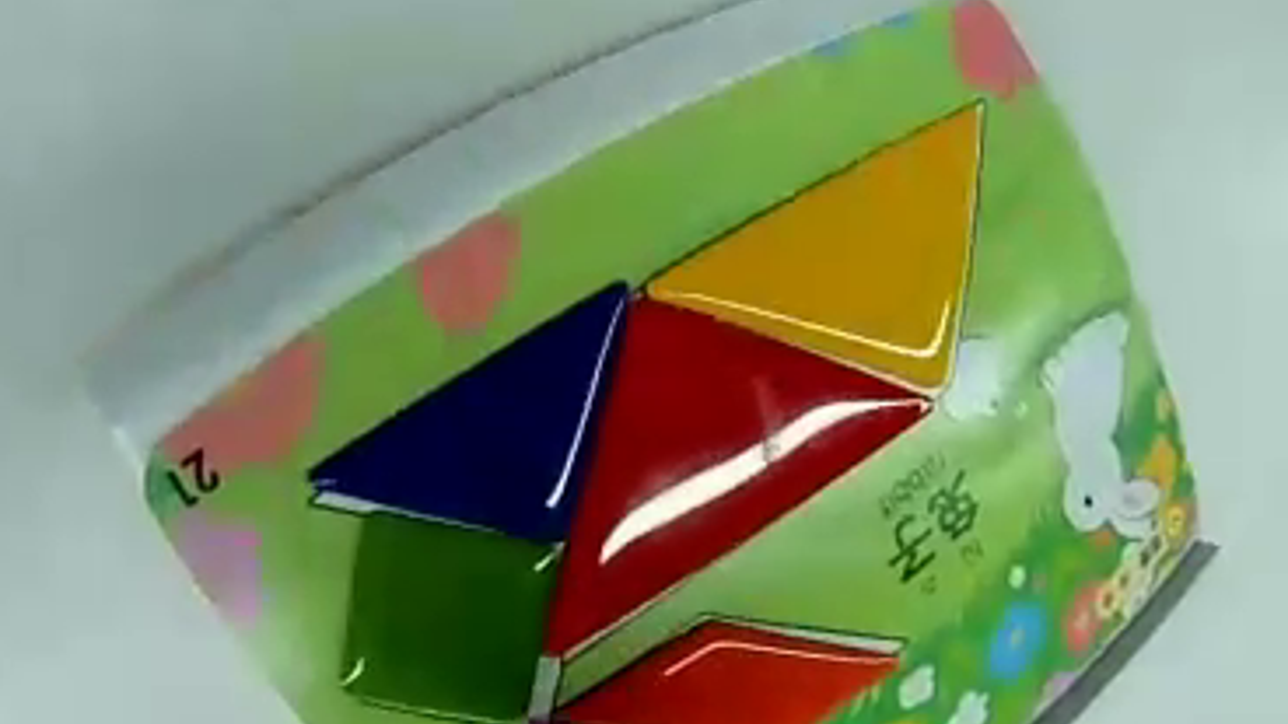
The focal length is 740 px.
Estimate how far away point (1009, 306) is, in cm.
13.8
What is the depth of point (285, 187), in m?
0.133
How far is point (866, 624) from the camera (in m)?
0.138
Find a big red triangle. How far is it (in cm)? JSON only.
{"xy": [694, 445], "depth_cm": 12.6}
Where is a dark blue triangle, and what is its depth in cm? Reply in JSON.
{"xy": [495, 417], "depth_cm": 11.9}
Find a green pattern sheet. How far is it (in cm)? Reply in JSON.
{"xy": [992, 540], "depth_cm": 14.3}
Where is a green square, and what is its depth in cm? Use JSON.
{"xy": [442, 613], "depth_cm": 12.1}
